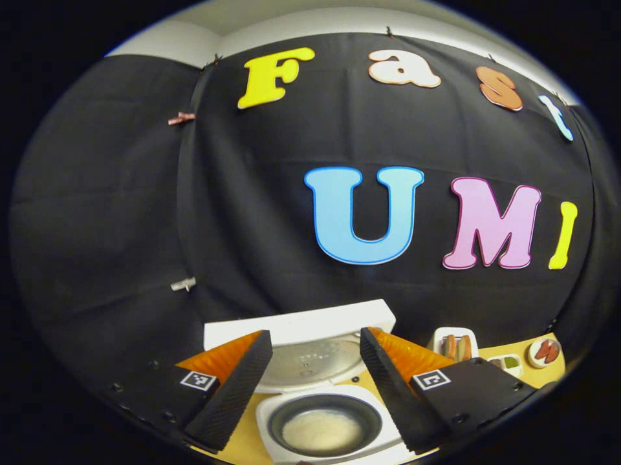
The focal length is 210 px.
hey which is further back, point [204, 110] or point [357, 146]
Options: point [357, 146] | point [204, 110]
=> point [204, 110]
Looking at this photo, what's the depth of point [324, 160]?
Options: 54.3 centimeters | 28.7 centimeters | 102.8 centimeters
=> 54.3 centimeters
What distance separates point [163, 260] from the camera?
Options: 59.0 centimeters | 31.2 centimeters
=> 59.0 centimeters
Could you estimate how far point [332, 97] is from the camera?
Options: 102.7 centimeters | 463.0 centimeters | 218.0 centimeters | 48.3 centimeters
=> 48.3 centimeters
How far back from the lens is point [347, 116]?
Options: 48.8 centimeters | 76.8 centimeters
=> 48.8 centimeters
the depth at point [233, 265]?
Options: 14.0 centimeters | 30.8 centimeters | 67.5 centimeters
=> 67.5 centimeters
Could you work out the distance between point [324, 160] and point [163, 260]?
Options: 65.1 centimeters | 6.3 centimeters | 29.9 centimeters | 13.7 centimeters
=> 65.1 centimeters
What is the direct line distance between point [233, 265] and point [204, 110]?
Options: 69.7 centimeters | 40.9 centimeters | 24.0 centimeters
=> 69.7 centimeters
